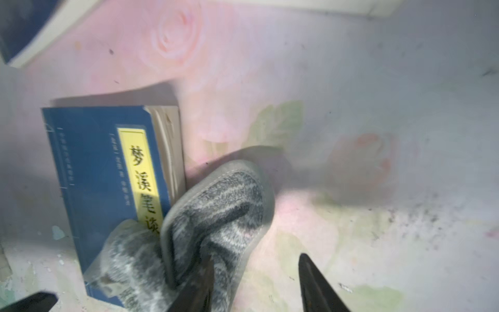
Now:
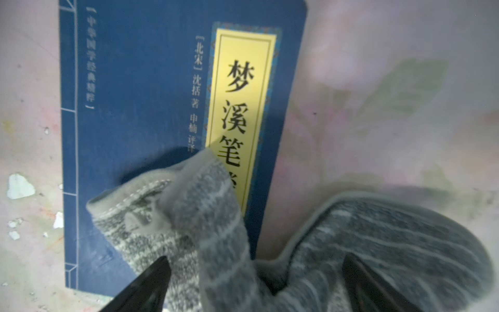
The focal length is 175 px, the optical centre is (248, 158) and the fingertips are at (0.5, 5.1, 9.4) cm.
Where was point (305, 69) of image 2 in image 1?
[191, 132]
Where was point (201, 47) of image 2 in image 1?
[114, 140]
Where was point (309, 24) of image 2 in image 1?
[182, 101]
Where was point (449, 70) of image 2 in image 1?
[306, 108]
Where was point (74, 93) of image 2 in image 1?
[63, 177]
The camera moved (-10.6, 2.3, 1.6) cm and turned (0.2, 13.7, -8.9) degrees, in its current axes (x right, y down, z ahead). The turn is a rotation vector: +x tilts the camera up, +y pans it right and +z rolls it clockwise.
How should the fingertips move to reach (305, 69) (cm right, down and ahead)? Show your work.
Same point in image 1: (191, 132)
Lens distortion: small
Without the rotation = (191, 132) rotated by (-0.2, -13.7, 8.9) degrees = (146, 117)
Parallax in x = 146 - 305 = -159 px
Pixels from centre = 146 - 248 = -102 px
Depth = (focal length * move right - pixels from centre * move ahead) / parallax = (175 * (-10.6) - (-102) * 1.6) / (-159) = (-1855 - (-163.2)) / (-159) = -1691.8 / (-159) = 10.6 cm
Right of the camera: about 3.5 cm
Down from the camera: about -5.1 cm
From the fingertips = (right, down, depth) - fingertips = (3.5, -5.1, 10.6) - (0.5, 5.1, 9.4) = (3.0, -10.2, 1.2) cm
Would closing now pinch that exact spot? no
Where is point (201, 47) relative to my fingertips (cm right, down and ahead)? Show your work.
Same point in image 1: (114, 140)
Lens distortion: small
Without the rotation = (114, 140) rotated by (-0.2, -13.7, 8.9) degrees = (37, 106)
Parallax in x = 37 - 201 = -164 px
Pixels from centre = 37 - 248 = -211 px
Depth = (focal length * move right - pixels from centre * move ahead) / parallax = (175 * (-10.6) - (-211) * 1.6) / (-164) = (-1855 - (-337.6)) / (-164) = -1517.4 / (-164) = 9.3 cm
Right of the camera: about -2.5 cm
Down from the camera: about -5.5 cm
From the fingertips = (right, down, depth) - fingertips = (-2.5, -5.5, 9.3) - (0.5, 5.1, 9.4) = (-3.0, -10.6, -0.1) cm
Would closing now pinch that exact spot? no
